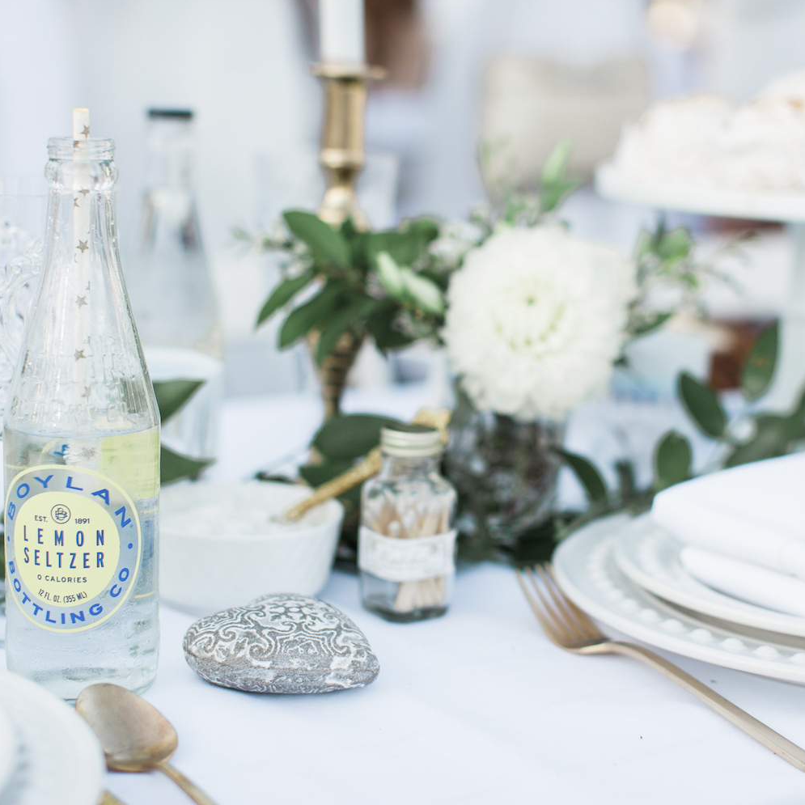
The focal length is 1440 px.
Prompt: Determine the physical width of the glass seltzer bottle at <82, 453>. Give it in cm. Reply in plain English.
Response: The breadth of the glass seltzer bottle at <82, 453> is about 6.1cm.

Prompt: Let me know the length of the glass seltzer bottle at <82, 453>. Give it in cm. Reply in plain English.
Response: Measured along its longest side, the glass seltzer bottle at <82, 453> is about 23.3cm.

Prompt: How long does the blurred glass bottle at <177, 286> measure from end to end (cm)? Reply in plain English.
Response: The span of the blurred glass bottle at <177, 286> along its longest direction is 19.4cm.

